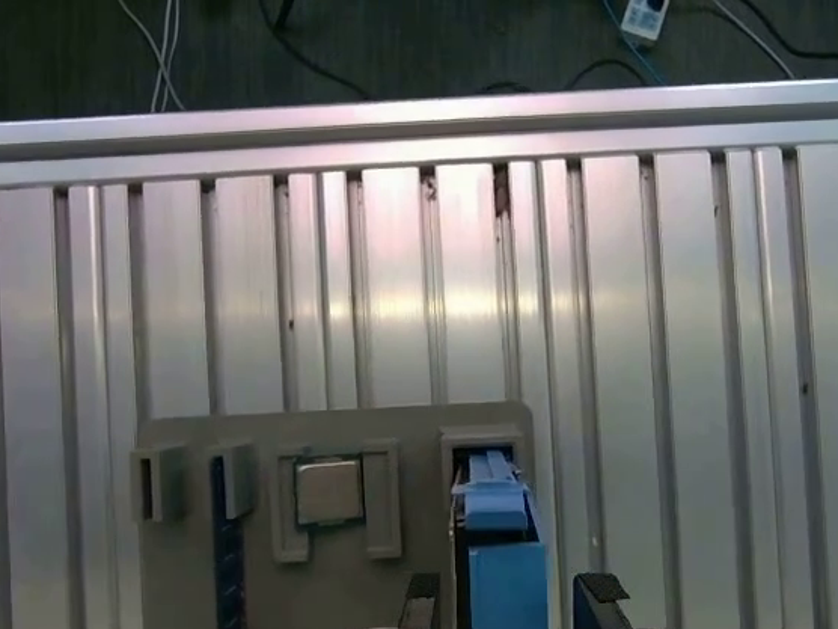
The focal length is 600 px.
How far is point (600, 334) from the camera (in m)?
0.325
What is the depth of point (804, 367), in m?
0.329
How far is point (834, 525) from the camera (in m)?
0.322
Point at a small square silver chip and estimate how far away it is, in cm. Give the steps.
Pixel: (327, 489)
Opposite edges: (327, 459), (330, 525)
Span in pixels = √((330 − 327)² + (525 − 459)²) = 66 px
True span ≈ 3.4 cm
Distance from the camera = focal length × true span ÷ span in pixels = 600 × 3.4 ÷ 66 = 30.9 cm
